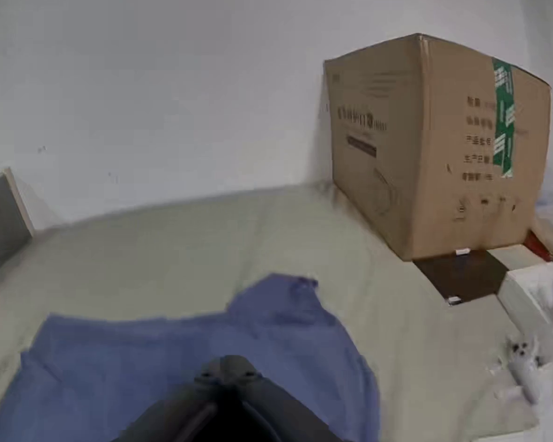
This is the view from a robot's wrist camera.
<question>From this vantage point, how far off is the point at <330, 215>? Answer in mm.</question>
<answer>837 millimeters</answer>
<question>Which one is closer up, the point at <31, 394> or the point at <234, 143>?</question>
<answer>the point at <31, 394></answer>
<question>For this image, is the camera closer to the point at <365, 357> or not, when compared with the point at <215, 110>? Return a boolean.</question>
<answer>true</answer>
